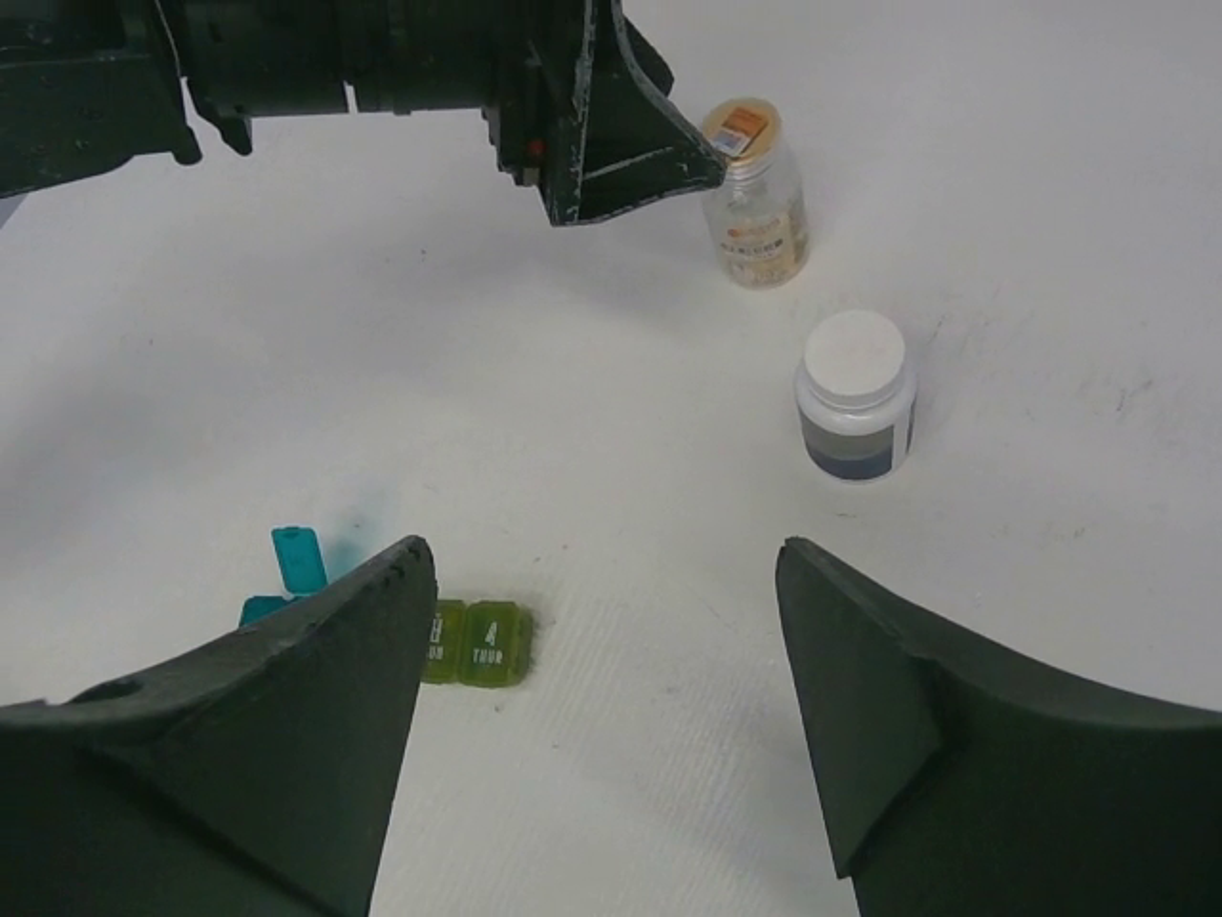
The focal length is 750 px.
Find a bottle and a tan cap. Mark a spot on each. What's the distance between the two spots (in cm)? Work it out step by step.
Bottle: at (757, 211), depth ≈ 35.9 cm
Tan cap: at (739, 128), depth ≈ 34.0 cm
Difference in the image plane ≈ 3.3 cm
Depth difference = 35.9 - 34.0 = 1.9 cm
Distance = sqrt(difference in the image plane^2 + depth difference^2) = sqrt(3.3^2 + 1.9^2) = 3.8 cm
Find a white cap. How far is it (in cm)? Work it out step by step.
Position in the image: (854, 348)
Edges: (804, 360), (904, 360)
Size in pixels = 904 - 804 = 100 px
Real size ≈ 3.7 cm
Depth = focal length * real size / size in pixels = 750 * 3.7 / 100 = 27.8 cm
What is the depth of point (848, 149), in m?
0.432
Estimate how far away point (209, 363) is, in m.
0.534
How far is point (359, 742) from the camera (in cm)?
10.6
